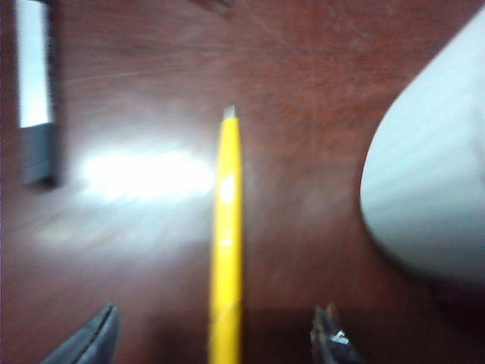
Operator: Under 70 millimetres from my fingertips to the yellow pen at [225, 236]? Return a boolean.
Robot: True
